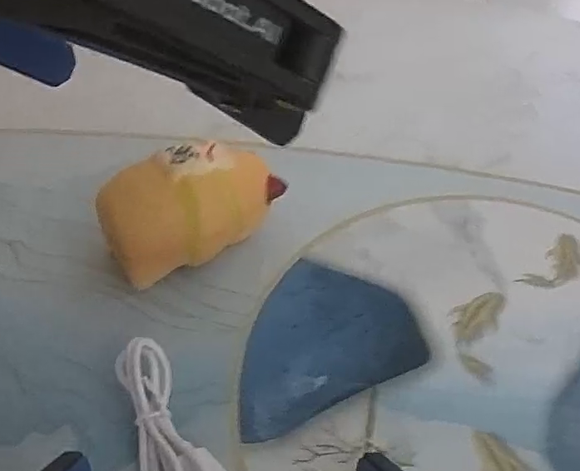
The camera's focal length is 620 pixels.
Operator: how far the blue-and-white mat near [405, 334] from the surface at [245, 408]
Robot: About 74 mm.
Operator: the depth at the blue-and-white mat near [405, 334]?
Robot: About 249 mm.
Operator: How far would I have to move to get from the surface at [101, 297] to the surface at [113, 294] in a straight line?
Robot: About 6 mm.
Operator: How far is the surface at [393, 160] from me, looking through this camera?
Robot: About 339 mm.
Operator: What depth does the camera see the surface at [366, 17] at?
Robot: About 484 mm.
